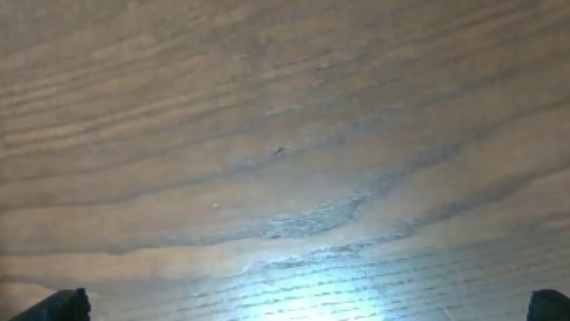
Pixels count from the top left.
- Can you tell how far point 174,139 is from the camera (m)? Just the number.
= 0.253
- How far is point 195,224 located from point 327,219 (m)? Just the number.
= 0.064
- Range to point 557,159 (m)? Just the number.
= 0.212
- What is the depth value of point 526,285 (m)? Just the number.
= 0.224
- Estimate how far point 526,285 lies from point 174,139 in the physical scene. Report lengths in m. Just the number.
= 0.168
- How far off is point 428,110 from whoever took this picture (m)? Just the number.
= 0.222
